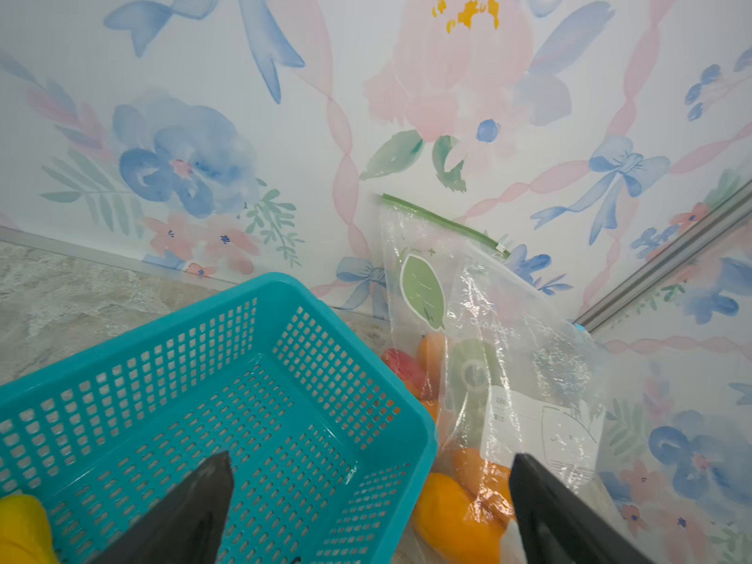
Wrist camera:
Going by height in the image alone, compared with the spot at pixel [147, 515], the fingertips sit higher.
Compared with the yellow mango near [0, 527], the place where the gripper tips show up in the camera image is higher.
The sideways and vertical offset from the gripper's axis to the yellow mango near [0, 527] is 24.1 centimeters to the left and 13.4 centimeters down.
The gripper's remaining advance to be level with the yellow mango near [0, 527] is 5.4 centimeters.
